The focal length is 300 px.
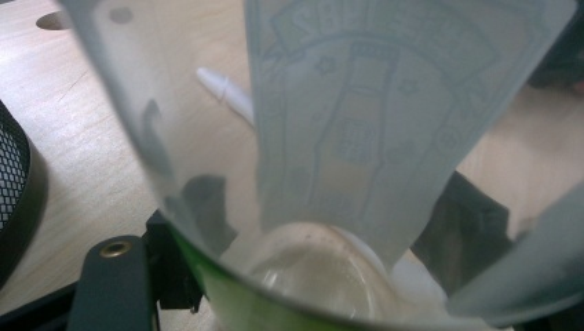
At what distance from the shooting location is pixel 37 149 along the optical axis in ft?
0.56

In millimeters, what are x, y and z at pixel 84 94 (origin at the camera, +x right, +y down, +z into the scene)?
(-146, -50, 208)

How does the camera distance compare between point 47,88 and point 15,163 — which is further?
point 47,88

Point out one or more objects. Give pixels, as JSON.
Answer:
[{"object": "bottle", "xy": [331, 138]}, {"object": "pale printed label", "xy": [371, 104]}]

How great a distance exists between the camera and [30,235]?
0.446 ft

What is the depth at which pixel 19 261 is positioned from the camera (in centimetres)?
12.8

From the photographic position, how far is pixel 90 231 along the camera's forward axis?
0.14 meters

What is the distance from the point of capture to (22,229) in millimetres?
137

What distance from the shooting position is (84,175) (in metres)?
0.16

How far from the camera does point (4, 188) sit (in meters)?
0.12

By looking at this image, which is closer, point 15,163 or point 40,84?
point 15,163

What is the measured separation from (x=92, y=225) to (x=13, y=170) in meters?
0.04

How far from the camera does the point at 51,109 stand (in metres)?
0.20

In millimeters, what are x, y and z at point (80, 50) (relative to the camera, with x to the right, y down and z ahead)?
(-180, -98, 252)

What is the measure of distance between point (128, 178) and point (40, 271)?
5.4cm

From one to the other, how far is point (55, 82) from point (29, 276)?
0.16 meters

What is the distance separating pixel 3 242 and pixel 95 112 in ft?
0.31
